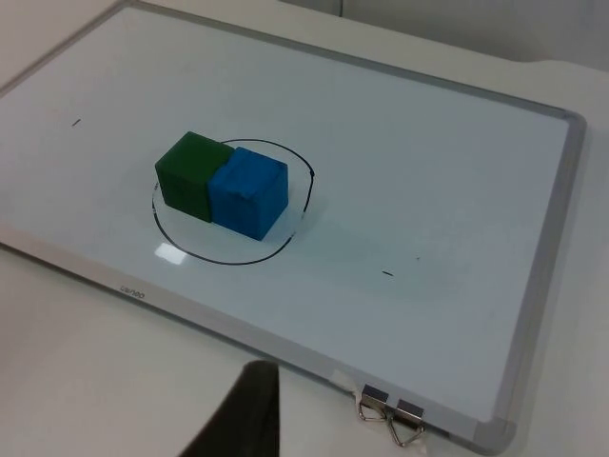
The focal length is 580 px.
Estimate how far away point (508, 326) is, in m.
0.448
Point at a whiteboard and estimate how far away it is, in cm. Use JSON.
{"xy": [394, 289], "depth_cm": 46.8}
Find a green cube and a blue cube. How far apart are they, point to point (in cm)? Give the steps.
Green cube: pixel (185, 170), depth ~ 48.1 cm
Blue cube: pixel (248, 188), depth ~ 46.8 cm
Offset across the image ~ 5.6 cm
Depth offset = 48.1 - 46.8 = 1.3 cm
Distance = sqrt(offset across the image**2 + depth offset**2) = sqrt(5.6**2 + 1.3**2) = 5.7 cm
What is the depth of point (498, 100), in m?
0.633
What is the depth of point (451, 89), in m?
0.648
